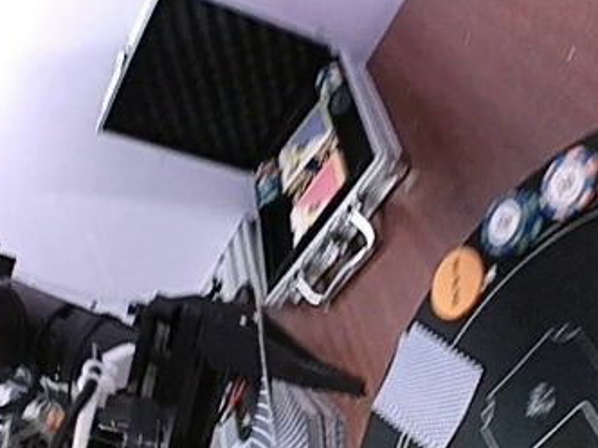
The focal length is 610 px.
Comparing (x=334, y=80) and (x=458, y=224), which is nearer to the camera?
(x=458, y=224)

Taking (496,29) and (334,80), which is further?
(334,80)

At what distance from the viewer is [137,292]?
0.867m

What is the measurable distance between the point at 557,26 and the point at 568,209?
14.9cm

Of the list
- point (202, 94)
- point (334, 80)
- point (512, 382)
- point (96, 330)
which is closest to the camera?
point (96, 330)

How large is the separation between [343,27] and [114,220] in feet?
1.273

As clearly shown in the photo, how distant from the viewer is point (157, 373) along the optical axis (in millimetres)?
263

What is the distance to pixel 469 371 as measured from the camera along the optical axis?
1.245ft

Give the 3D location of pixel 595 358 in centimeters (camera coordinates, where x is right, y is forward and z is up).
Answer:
(15.9, 30.0, -7.5)

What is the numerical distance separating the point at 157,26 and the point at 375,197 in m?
0.286

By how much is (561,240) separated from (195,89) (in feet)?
1.484

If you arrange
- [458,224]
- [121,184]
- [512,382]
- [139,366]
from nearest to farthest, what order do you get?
[139,366], [512,382], [458,224], [121,184]

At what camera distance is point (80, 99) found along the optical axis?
68.4cm

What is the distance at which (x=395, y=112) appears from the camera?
0.573 metres

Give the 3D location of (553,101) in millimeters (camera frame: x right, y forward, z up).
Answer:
(174, 386, 80)

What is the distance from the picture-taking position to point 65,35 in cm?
63.4

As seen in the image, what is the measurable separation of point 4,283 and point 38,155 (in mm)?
496

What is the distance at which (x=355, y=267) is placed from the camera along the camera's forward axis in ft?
1.773

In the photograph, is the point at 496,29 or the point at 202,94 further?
the point at 202,94

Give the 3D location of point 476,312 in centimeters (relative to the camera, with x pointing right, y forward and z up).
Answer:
(11.8, 39.5, -6.0)

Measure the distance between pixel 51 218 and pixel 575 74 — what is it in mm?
659

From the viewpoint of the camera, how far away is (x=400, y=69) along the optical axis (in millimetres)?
583

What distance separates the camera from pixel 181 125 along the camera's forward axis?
2.289 feet
